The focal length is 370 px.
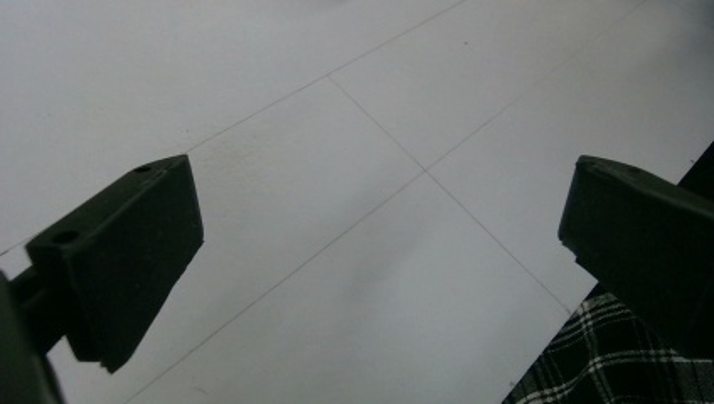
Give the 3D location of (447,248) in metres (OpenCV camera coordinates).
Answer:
(0.049, 0.025, 0.197)

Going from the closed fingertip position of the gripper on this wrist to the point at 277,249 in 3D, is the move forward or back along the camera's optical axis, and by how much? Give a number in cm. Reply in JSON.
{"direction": "forward", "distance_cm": 7.9}

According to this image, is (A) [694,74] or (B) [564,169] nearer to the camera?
(B) [564,169]

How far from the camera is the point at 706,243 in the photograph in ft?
0.208

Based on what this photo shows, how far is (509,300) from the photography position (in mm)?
188

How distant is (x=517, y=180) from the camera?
0.728 feet

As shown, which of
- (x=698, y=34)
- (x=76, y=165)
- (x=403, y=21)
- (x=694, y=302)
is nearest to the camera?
(x=694, y=302)

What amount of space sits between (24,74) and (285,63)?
15.4cm

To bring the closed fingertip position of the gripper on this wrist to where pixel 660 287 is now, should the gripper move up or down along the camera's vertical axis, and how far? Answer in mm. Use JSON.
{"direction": "down", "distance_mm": 21}

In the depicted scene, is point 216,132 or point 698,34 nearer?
point 216,132

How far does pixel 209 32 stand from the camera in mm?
249

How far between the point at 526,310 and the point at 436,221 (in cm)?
6.4

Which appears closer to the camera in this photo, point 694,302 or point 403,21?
point 694,302

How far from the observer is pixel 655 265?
72mm

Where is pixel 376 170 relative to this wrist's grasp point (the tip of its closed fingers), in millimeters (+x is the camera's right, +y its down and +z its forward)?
(6, -14, 106)

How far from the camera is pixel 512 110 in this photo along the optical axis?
0.811 ft

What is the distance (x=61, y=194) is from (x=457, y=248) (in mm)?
209

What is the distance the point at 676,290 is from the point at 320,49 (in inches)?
9.33

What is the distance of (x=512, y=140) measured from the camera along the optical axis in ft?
0.773

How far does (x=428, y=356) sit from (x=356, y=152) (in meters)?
0.117

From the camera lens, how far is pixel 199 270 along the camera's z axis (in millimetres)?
178

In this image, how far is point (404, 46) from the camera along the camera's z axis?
0.263 metres

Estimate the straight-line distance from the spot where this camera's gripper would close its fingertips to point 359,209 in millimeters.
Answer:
95

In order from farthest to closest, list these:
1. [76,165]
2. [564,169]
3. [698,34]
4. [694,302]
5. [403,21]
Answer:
[698,34] → [403,21] → [564,169] → [76,165] → [694,302]

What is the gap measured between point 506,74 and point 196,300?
0.807 ft

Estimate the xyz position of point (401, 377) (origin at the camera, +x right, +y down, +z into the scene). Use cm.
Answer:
(2.0, 8.0, 16.6)

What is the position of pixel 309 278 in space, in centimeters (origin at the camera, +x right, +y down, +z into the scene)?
(-2.4, 3.8, 18.2)
